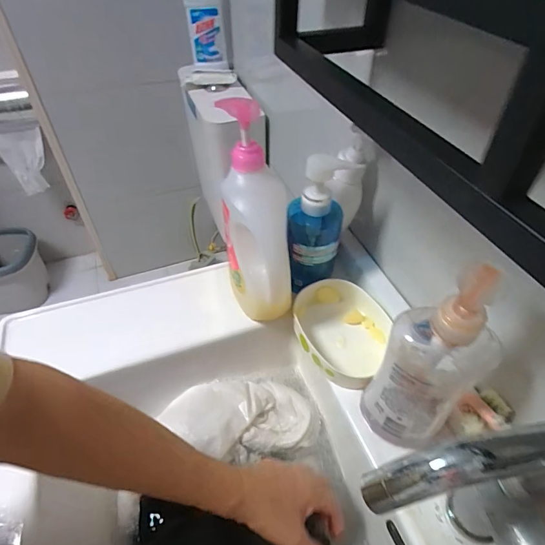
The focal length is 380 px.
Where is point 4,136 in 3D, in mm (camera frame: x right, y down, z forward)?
(-955, -485, 1357)

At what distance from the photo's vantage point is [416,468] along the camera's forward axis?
0.210 m

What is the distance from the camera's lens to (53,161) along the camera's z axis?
1468mm

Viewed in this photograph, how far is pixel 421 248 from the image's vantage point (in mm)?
488

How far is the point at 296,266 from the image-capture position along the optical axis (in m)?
0.505

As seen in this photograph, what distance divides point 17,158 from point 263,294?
1.435m

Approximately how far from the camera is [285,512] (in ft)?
1.154

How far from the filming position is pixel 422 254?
1.614 feet

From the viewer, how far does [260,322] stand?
0.492 metres

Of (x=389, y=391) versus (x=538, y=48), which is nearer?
(x=538, y=48)

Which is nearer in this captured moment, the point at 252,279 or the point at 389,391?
the point at 389,391

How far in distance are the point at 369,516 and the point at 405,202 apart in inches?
14.53

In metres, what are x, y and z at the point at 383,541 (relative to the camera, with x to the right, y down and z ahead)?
(0.123, 0.298, 0.421)

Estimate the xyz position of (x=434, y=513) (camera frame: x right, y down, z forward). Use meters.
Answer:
(0.152, 0.227, 0.358)

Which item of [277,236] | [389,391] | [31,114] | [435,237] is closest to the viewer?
[389,391]

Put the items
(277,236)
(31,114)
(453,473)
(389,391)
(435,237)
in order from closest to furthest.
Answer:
(453,473)
(389,391)
(277,236)
(435,237)
(31,114)

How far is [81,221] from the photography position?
1723 millimetres

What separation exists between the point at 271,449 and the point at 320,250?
25.3 centimetres

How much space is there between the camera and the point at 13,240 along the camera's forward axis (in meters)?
1.641

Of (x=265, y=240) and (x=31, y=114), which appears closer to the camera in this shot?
(x=265, y=240)

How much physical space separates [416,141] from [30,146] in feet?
5.158

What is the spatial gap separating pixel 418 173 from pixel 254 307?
0.289m

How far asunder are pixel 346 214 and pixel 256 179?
0.157 metres
